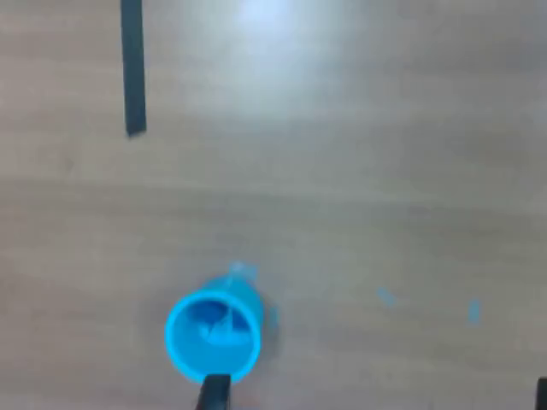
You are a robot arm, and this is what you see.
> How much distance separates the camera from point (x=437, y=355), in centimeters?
Point (x=437, y=355) sits about 57.7 cm away.
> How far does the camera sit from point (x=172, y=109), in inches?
Its depth is about 22.1 in.
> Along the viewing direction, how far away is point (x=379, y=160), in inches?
Close to 21.2 in.
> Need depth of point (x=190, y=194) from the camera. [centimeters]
It's 57.8 cm away.
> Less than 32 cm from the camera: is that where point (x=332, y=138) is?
nope
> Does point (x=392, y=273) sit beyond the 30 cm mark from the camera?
yep
